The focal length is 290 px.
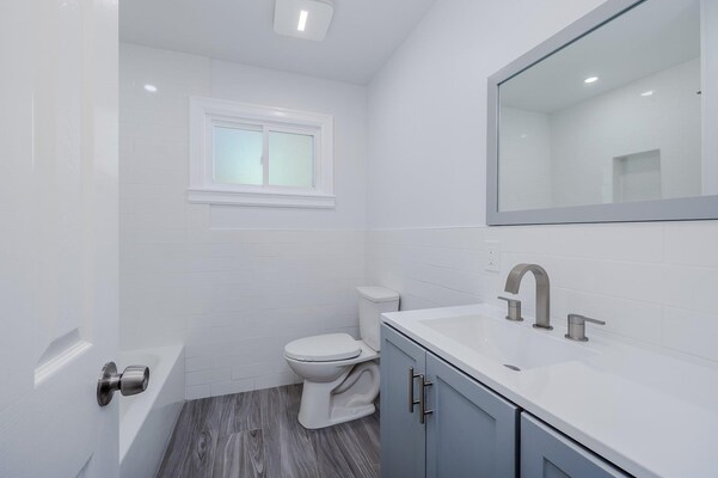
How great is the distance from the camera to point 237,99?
2.18 metres

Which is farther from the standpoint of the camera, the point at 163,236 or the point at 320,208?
the point at 320,208

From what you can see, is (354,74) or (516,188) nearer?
(516,188)

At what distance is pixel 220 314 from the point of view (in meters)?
2.11

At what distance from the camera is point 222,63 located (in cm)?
213

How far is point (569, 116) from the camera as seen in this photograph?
1011mm

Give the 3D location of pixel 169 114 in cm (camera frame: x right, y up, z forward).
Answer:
(-131, 86, 201)

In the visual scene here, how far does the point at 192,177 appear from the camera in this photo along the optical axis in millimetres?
2049

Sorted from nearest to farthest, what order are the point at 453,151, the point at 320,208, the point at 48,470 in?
the point at 48,470 → the point at 453,151 → the point at 320,208

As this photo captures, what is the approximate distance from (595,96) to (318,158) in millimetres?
1879

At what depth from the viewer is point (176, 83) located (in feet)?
6.64

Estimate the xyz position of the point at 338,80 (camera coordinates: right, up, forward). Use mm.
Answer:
(-170, 1313, 2428)

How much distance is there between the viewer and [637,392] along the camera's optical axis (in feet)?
1.93

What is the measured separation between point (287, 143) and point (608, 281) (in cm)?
224

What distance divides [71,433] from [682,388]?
1.10m

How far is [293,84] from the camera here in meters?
2.31

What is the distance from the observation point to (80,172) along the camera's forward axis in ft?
1.42

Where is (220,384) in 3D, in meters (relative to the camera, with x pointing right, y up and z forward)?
(-1.00, -1.04, 2.10)

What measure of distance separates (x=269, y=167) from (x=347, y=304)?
1.28 meters

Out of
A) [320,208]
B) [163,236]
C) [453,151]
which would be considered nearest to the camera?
[453,151]

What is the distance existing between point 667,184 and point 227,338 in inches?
93.5

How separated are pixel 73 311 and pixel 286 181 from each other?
2.07 m

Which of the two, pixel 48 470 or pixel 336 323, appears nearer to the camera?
pixel 48 470
